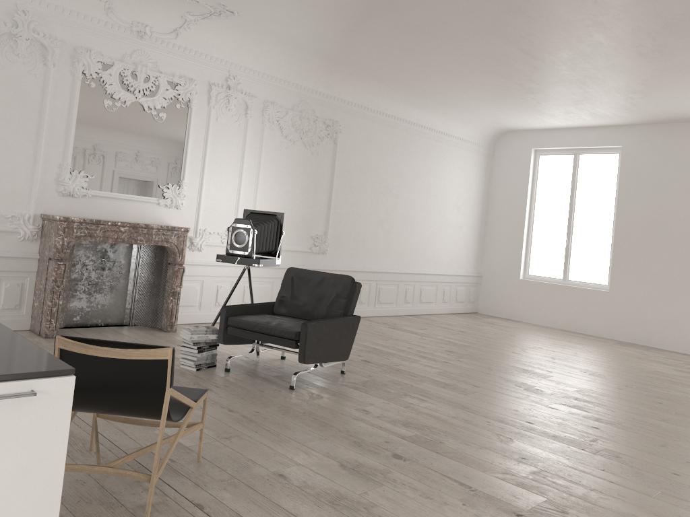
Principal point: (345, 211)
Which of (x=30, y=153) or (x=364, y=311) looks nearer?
(x=30, y=153)

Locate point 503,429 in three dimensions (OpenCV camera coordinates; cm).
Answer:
(121, 168, 457)

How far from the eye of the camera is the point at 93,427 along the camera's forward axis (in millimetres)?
3367

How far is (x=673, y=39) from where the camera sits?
21.1 ft

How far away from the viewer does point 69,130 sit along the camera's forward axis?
6.49 meters

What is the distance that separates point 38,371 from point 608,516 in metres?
2.99

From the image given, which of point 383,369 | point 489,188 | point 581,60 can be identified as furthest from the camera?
point 489,188

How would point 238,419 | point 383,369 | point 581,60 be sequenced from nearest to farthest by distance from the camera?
point 238,419 → point 383,369 → point 581,60

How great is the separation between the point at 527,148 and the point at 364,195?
411 cm

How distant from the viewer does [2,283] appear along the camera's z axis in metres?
6.11

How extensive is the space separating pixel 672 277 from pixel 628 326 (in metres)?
1.12

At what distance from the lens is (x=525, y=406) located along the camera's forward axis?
209 inches

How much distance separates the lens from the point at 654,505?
3.42 meters

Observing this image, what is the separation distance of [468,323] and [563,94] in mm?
4220

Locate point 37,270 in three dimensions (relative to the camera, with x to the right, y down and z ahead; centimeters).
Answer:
(-326, 63, 632)

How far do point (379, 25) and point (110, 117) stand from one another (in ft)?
10.7

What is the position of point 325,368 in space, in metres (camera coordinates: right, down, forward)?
(-0.19, 1.58, 5.97)

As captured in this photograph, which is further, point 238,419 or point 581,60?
point 581,60

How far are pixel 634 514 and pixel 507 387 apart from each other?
107 inches

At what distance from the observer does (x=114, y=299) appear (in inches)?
278

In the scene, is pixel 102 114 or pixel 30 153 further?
pixel 102 114

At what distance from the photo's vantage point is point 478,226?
12.3m

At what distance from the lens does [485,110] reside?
10693mm
